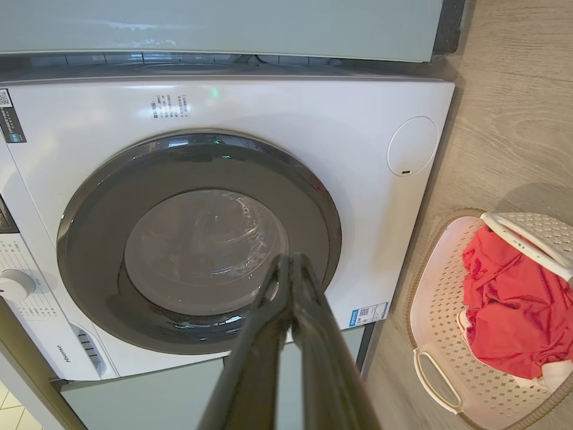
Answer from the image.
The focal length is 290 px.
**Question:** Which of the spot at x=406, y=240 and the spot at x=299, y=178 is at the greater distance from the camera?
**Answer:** the spot at x=406, y=240

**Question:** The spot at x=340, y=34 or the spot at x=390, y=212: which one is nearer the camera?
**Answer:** the spot at x=340, y=34

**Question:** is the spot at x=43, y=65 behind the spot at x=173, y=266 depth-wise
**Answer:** nope

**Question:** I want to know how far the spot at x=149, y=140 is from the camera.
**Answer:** 0.408 m

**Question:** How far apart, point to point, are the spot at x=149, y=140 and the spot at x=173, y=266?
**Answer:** 0.264 m

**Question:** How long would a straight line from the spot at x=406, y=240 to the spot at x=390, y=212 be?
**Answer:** 0.103 m

